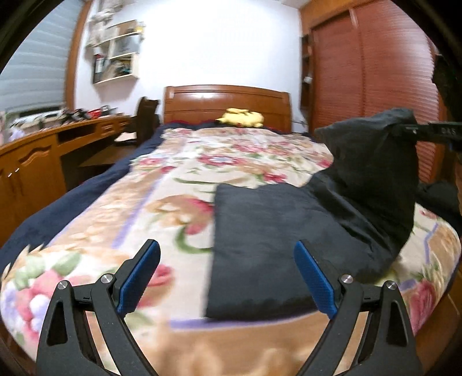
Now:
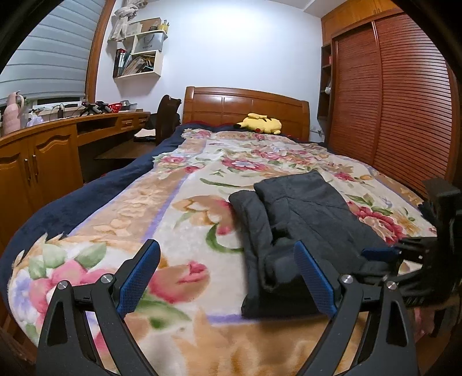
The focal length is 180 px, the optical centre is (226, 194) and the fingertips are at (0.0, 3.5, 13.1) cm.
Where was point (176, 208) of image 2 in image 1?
[148, 211]
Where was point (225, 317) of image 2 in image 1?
[187, 321]
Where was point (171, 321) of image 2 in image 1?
[136, 326]
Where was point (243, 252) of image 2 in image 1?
[213, 252]
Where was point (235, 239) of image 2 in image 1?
[205, 238]
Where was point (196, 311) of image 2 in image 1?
[159, 315]
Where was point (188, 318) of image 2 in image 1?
[151, 322]
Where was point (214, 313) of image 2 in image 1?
[176, 318]
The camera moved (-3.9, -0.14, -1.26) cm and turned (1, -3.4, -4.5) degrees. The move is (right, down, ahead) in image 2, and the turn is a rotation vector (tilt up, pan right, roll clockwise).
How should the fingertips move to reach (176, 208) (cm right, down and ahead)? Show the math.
Same point in image 1: (148, 211)
Lens distortion: too large to triangulate
Estimated depth ≈ 37.6 cm
Right of the camera ≈ -10.6 cm
Down from the camera ≈ 3.0 cm
From the fingertips = (right, down, depth) - fingertips = (-10.6, 3.0, 37.6) - (0.0, 3.5, 13.1) = (-10.6, -0.5, 24.5) cm
Would closing now pinch that exact spot? no
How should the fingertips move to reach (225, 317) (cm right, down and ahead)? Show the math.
Same point in image 1: (187, 321)
Lens distortion: too large to triangulate
Estimated depth ≈ 15.9 cm
Right of the camera ≈ -0.1 cm
Down from the camera ≈ 13.0 cm
From the fingertips = (right, down, depth) - fingertips = (-0.1, 13.0, 15.9) - (0.0, 3.5, 13.1) = (-0.1, 9.5, 2.8) cm
Would closing now pinch that exact spot? no
